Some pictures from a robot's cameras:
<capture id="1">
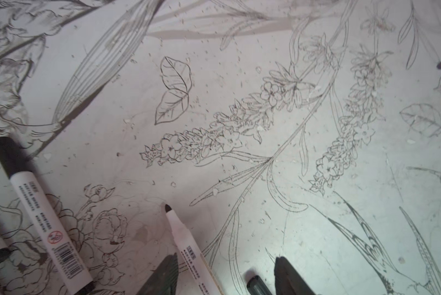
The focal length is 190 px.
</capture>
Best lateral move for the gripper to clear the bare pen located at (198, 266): right.
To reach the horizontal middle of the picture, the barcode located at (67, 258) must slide right.
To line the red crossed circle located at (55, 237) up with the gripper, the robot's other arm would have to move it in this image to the right.
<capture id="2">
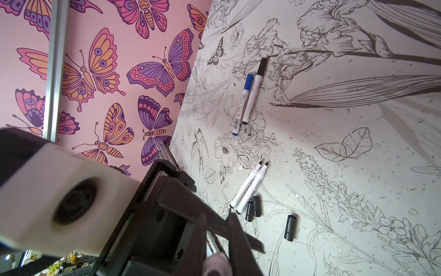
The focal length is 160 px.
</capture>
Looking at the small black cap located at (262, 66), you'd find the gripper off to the left in this shot.
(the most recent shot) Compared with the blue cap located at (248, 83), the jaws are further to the left in the image.
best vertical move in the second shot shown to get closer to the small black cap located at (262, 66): up
